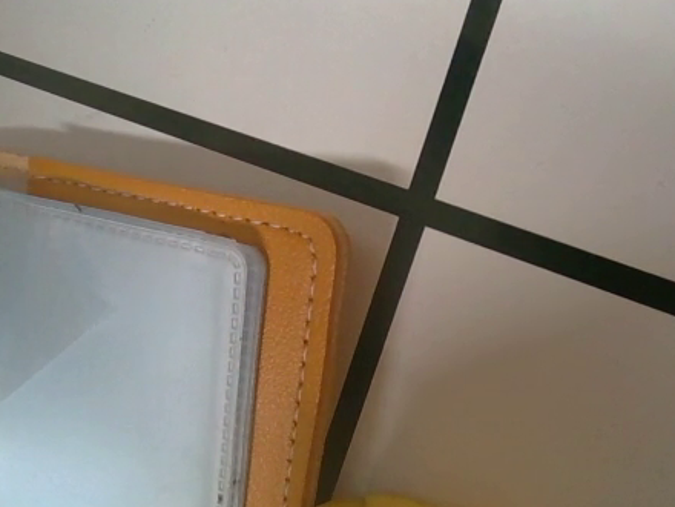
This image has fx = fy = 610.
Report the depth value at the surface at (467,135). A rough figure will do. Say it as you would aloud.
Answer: eight centimetres
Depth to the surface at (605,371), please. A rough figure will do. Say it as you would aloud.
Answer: eight centimetres
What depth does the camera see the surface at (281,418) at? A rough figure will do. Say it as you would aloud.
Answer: eight centimetres
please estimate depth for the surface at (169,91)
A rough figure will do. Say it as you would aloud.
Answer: ten centimetres
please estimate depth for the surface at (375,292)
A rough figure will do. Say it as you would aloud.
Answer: nine centimetres
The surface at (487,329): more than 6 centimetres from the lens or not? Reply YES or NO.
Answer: YES
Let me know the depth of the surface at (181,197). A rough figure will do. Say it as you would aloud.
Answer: nine centimetres
